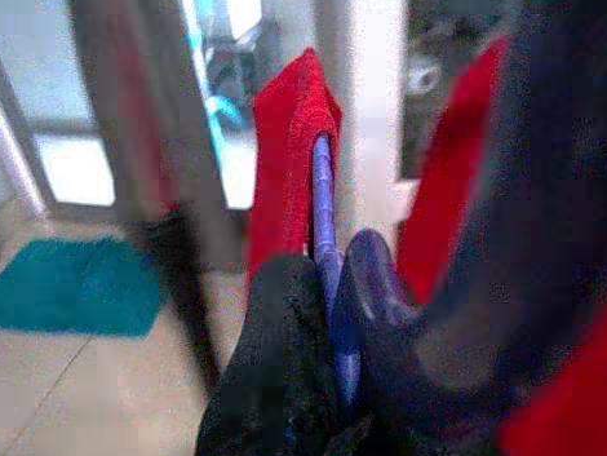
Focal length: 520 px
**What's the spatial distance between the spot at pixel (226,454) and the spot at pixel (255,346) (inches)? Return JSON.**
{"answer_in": 0.6}

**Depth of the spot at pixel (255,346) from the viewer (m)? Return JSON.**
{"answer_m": 0.069}

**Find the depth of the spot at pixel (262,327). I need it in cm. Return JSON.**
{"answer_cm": 7.2}

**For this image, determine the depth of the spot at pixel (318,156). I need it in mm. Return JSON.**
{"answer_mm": 131}

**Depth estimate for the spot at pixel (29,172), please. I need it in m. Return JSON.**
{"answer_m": 1.405}

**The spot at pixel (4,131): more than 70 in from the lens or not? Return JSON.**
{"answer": false}

